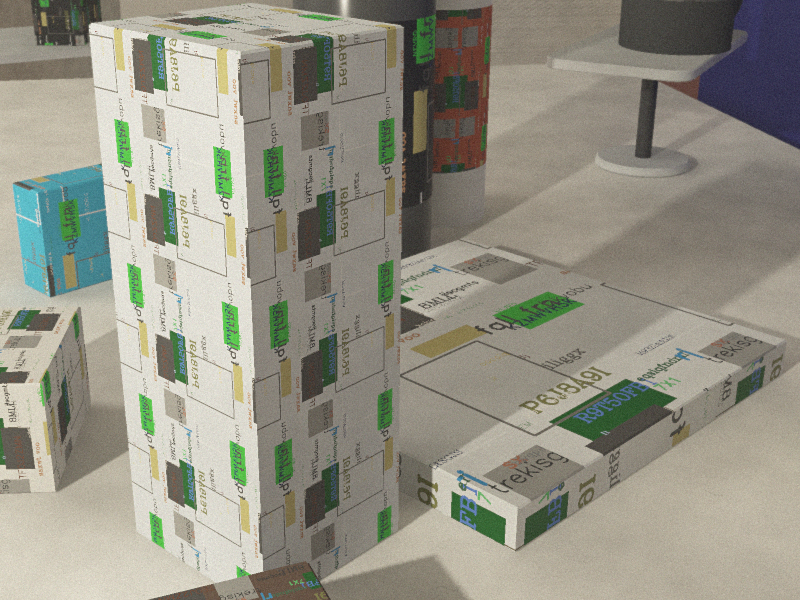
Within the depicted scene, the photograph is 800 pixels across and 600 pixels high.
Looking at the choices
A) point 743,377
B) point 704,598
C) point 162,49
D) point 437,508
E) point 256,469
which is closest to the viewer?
point 162,49

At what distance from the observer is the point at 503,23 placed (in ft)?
5.317

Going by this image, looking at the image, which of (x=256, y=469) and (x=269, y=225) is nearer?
(x=269, y=225)

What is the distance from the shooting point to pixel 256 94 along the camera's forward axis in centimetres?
32.9

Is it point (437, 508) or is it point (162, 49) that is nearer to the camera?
point (162, 49)

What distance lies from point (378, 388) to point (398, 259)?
0.049 metres

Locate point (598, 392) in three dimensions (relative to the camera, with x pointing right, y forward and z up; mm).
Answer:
(91, 513, -42)

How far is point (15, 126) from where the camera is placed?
1.047 m

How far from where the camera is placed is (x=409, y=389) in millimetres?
514

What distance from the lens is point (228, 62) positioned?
1.065 feet

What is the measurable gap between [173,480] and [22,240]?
31.0 cm

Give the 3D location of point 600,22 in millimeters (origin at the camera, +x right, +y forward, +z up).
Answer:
(295, 1650, 409)

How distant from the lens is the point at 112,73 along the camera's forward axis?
0.365m

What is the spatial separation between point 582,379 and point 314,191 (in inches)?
8.45

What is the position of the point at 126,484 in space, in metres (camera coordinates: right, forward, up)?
(-0.116, 0.475, -0.078)

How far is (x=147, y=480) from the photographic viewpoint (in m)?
0.424

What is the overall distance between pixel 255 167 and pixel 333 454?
11.6 centimetres

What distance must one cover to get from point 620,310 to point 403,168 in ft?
0.554

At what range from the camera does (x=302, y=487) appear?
1.287 feet

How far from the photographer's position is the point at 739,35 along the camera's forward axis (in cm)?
94.4

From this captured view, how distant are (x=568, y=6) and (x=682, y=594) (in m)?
1.341

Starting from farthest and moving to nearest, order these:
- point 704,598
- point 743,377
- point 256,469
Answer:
point 743,377 > point 704,598 > point 256,469
